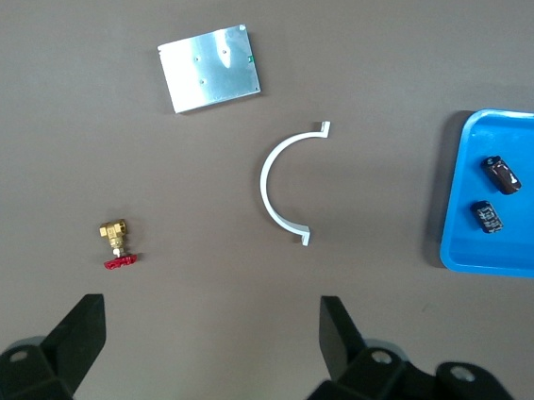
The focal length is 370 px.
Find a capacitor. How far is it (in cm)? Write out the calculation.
Position in the image: (503, 175)
Opposite edges: (487, 157), (514, 192)
Span in the image = √((514 - 487)² + (192 - 157)²) = 44 px
True span ≈ 6.9 cm
Distance from the camera = focal length · true span / span in the image = 370 · 6.9 / 44 = 58.0 cm
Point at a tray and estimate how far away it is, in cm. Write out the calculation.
Position in the image: (458, 231)
Opposite edges: (486, 109), (486, 274)
Span in the image = 274 - 109 = 165 px
True span ≈ 26.6 cm
Distance from the camera = focal length · true span / span in the image = 370 · 26.6 / 165 = 59.6 cm
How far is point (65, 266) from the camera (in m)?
0.612
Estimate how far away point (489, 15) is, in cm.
56.0
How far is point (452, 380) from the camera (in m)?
0.093
